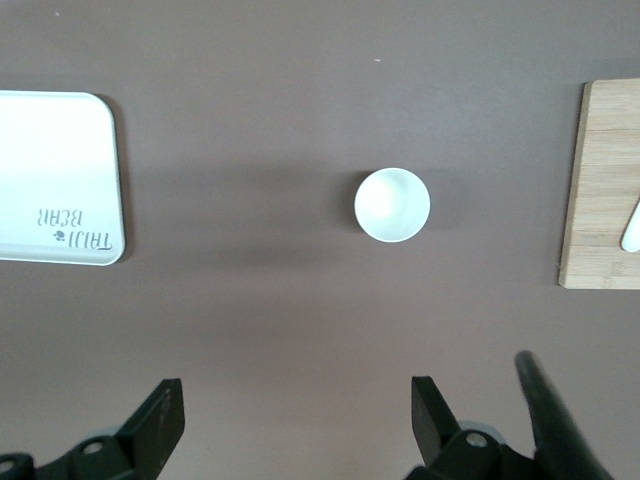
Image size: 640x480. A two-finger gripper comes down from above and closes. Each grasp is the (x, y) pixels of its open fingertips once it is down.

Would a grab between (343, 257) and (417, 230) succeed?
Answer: No

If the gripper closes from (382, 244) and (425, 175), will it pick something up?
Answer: Yes

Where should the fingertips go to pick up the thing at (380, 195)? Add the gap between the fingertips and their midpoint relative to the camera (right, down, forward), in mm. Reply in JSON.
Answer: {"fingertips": [[356, 228], [432, 199]], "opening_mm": 89, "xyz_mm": [79, -30, 430]}

